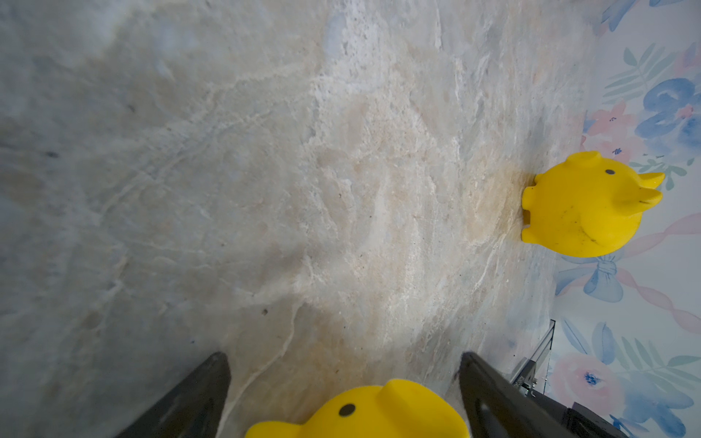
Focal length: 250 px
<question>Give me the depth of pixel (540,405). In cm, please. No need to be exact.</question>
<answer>Around 39 cm</answer>
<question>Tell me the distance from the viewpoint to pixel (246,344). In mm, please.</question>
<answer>Around 102 mm</answer>
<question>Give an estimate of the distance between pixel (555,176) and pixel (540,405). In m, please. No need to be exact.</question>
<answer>Around 0.34 m</answer>
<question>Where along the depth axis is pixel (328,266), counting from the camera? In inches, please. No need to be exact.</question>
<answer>Around 5 in</answer>
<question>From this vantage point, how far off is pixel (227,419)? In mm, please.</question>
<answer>Around 100 mm</answer>
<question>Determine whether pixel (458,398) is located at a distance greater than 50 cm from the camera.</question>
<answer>No</answer>
